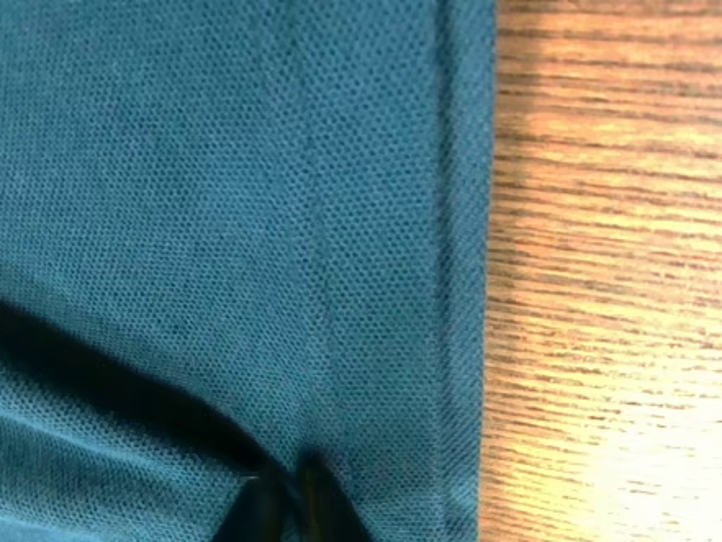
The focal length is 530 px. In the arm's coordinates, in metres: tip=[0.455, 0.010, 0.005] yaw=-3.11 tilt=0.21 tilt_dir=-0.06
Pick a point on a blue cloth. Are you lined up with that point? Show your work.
Blue cloth: at (180, 169)
Spot straight below the gripper: (311, 451)
Error right in the image ≈ -0.023 m
Error up in the image ≈ 0.054 m
Image right, in the arm's axes = (cos(yaw), sin(yaw)) = (cos(-3.11), sin(-3.11)) = (-1.000, -0.032)
Image up, in the arm's axes = (-sin(yaw), cos(yaw)) = (0.032, -1.000)
Move = error right × image right + error up × image up = -0.023 × (-1.000, -0.032) + 0.054 × (0.032, -1.000) = (0.025, -0.053) m
Goal = tip + move = (0.455, 0.010) + (0.025, -0.053) = (0.480, -0.043) m
Distance to move = √(0.025² + (-0.053)²) = 0.059 m
Lined up (within 0.02 m)? 0.059 ≥ 0.02, so no
